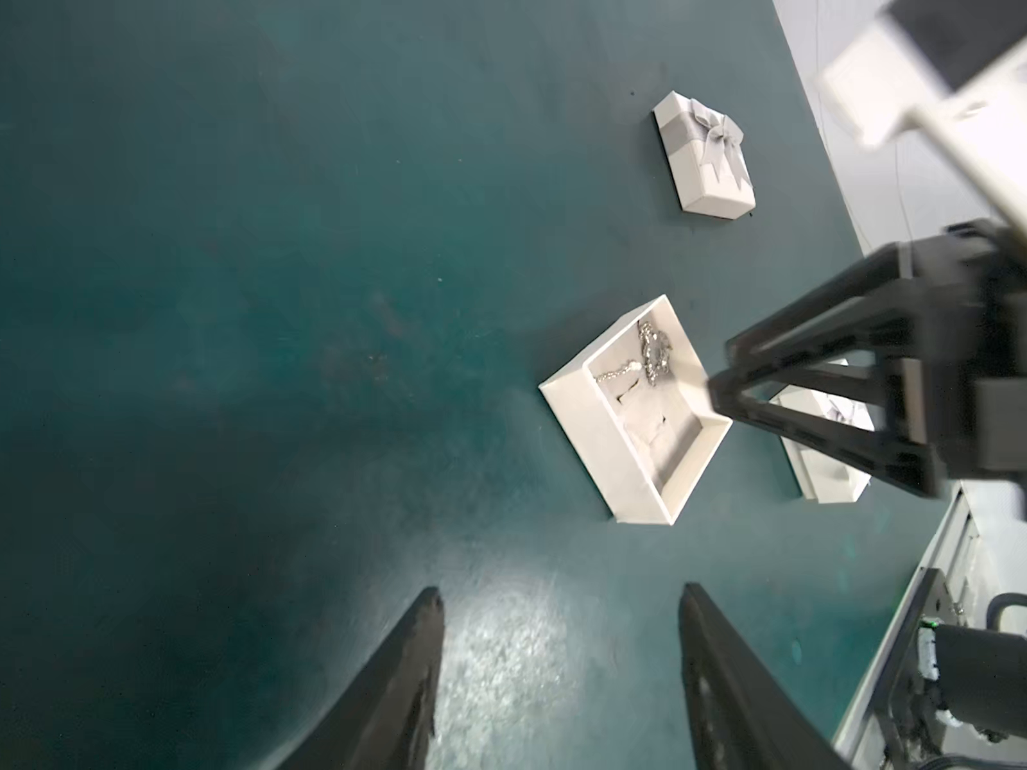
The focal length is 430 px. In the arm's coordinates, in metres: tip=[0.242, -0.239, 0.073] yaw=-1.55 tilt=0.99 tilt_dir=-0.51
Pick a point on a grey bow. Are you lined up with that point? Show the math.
Grey bow: pixel (717, 134)
Spot straight below the gripper: (437, 588)
Offset right in the picture: about 0.174 m
Offset up in the picture: about 0.270 m
Picture right, in the arm's axes = (cos(yaw), sin(yaw)) = (cos(-1.55), sin(-1.55)) = (0.021, -1.000)
Picture up, in the arm's axes = (-sin(yaw), cos(yaw)) = (1.000, 0.021)
Move = offset right * picture right + offset up * picture up = 0.174 * (0.021, -1.000) + 0.270 * (1.000, 0.021) = (0.274, -0.168) m
New position = tip + move = (0.242, -0.239) + (0.274, -0.168) = (0.516, -0.407) m
Length of the move = sqrt(0.274^2 + (-0.168)^2) = 0.321 m
Lined up (within 0.02 m)? 0.321 >= 0.02, so no
